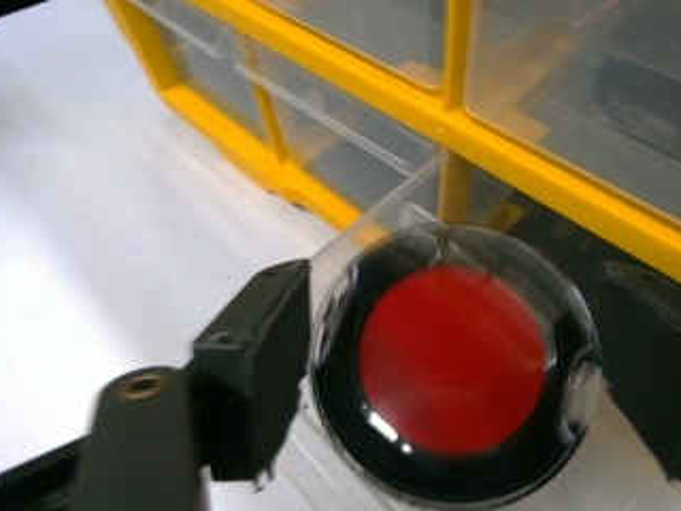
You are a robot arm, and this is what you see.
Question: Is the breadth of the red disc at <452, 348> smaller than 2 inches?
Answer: yes

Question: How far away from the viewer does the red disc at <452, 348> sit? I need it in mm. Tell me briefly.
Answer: Relative to the camera, the red disc at <452, 348> sits at a depth of 85 millimetres.

